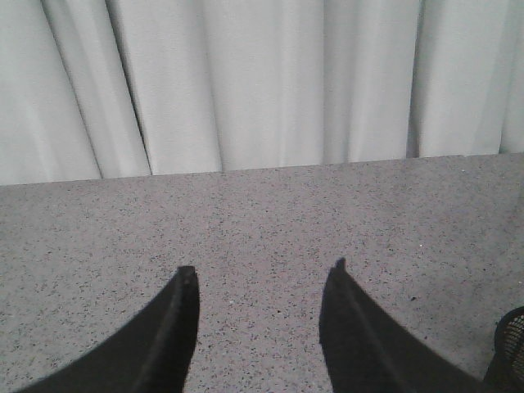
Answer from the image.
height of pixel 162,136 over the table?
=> About 6.5 centimetres
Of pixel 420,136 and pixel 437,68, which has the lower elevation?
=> Pixel 420,136
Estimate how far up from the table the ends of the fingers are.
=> About 22.8 centimetres
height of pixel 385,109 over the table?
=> About 8.5 centimetres
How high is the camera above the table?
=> About 31.8 centimetres
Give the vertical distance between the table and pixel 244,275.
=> About 0.0 centimetres
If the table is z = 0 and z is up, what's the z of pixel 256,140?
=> About 3.9 centimetres
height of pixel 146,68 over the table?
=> About 16.3 centimetres
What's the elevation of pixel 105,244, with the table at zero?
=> About 0.0 centimetres
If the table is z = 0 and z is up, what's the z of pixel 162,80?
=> About 14.6 centimetres
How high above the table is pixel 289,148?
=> About 3.2 centimetres
